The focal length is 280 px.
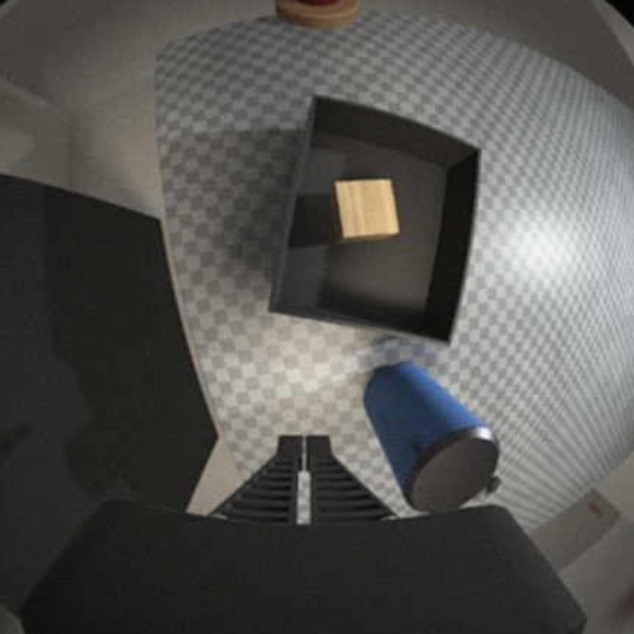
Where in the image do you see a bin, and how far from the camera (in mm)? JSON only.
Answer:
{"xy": [382, 268], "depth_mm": 225}

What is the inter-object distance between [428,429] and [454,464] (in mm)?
26

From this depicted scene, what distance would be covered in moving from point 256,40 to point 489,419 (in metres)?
0.48

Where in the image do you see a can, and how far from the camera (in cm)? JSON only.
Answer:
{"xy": [429, 439], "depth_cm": 13.0}

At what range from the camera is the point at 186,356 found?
897 mm

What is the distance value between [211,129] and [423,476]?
302 mm

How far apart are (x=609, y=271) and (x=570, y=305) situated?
0.414ft

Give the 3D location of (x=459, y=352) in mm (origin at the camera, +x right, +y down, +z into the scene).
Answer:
(137, 32, 245)

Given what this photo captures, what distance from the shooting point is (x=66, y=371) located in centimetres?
35.2

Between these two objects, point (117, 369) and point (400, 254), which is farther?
point (117, 369)

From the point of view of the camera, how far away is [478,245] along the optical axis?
0.23 m

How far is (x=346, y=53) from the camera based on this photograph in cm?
19.2

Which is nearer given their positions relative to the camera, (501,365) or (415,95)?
(415,95)

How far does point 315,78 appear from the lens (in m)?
0.20

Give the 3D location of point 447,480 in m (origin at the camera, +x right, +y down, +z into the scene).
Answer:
(0.074, 0.090, 0.126)

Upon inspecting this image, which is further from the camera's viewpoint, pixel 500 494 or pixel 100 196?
pixel 100 196

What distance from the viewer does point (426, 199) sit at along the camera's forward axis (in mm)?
218

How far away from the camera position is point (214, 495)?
104.7cm

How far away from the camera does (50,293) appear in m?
0.34

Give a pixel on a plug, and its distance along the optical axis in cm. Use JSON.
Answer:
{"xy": [492, 486], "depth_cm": 26.7}

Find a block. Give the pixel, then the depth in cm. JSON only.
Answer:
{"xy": [363, 210], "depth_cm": 17.9}
